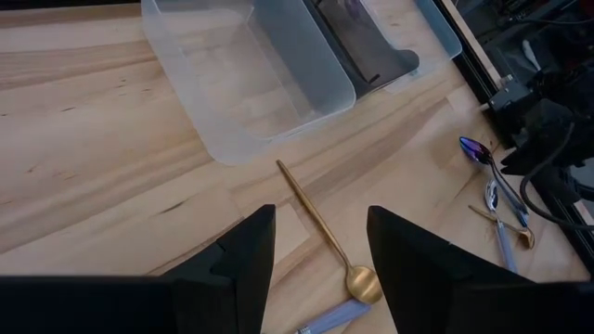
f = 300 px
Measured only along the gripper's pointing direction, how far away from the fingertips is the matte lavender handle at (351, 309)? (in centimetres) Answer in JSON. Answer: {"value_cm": 13.5}
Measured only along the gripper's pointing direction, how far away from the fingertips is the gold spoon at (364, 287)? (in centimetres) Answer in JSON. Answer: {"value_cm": 14.8}
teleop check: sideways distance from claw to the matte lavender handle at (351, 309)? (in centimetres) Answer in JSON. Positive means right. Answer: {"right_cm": 4.1}
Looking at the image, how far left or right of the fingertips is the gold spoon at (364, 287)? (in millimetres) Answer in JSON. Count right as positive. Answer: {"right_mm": 55}
